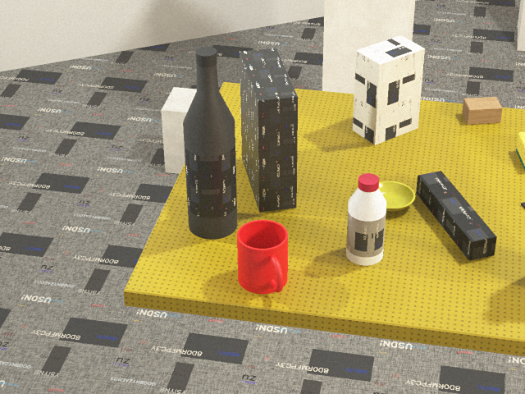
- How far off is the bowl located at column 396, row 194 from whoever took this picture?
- 1.77 meters, roughly.
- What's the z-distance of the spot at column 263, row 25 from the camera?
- 4.40 meters, roughly.
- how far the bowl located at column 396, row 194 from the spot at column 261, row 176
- ~0.23 meters
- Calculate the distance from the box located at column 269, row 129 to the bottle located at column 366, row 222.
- Roughly 0.21 meters in a straight line.
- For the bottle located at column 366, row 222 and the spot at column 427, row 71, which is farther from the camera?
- The spot at column 427, row 71 is more distant.
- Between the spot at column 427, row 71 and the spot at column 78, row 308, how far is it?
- My estimate is 1.74 meters.
